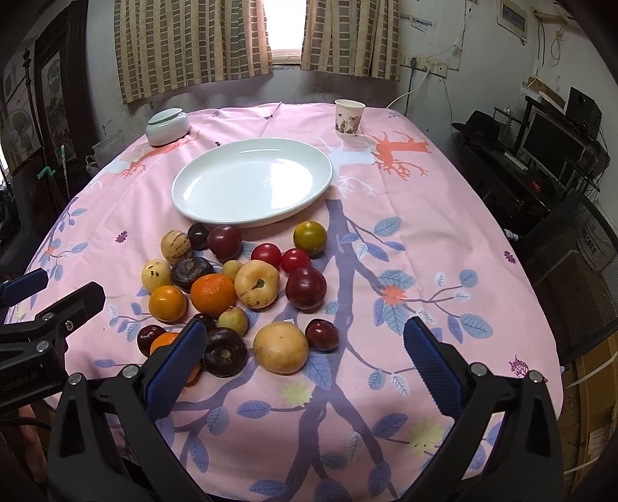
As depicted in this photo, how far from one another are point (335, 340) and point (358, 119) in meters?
0.497

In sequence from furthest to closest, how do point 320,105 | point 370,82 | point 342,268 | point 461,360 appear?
point 370,82
point 320,105
point 342,268
point 461,360

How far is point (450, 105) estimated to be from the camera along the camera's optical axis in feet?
3.198

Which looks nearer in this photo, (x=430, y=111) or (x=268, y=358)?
(x=268, y=358)

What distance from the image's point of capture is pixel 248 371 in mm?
183

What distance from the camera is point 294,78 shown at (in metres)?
0.983

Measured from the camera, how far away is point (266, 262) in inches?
9.67

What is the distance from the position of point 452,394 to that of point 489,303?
0.757ft

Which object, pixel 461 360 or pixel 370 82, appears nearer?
pixel 461 360

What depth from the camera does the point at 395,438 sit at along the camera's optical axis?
133mm

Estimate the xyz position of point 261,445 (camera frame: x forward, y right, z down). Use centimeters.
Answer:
(13.1, -3.3, 14.3)

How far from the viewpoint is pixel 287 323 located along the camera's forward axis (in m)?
0.195

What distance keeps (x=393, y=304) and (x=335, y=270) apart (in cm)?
7.3

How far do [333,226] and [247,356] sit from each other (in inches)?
7.61

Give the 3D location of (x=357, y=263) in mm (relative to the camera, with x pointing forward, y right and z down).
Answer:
(266, 58, 12)

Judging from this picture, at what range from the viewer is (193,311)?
0.220 meters

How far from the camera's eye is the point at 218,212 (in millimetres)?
321

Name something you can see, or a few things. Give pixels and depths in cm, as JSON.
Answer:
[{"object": "oval white plate", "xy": [253, 182], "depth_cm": 37.1}, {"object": "pink tablecloth", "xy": [444, 232], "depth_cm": 29.1}]
